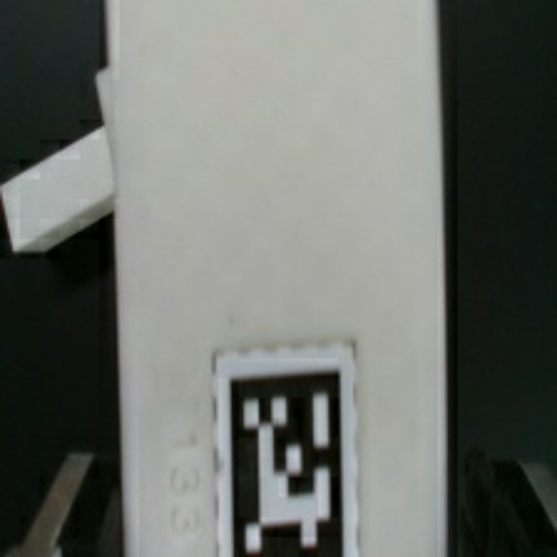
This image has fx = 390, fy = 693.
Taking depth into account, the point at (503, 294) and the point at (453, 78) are 0.080 meters apart.
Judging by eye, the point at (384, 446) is 0.067 meters from the camera.
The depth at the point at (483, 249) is 0.239 meters.
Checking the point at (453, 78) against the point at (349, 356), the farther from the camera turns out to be the point at (453, 78).
